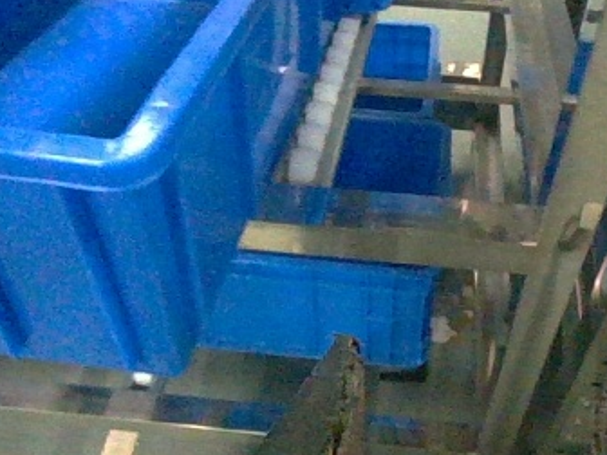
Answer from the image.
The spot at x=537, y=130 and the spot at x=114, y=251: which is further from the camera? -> The spot at x=537, y=130.
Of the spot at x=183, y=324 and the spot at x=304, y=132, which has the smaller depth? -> The spot at x=183, y=324 is in front.
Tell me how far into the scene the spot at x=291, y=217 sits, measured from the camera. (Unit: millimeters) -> I'd estimate 532 mm.
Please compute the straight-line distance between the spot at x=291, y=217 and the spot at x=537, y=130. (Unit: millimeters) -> ~244 mm
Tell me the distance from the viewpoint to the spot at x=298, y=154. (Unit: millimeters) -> Roughly 593 mm.
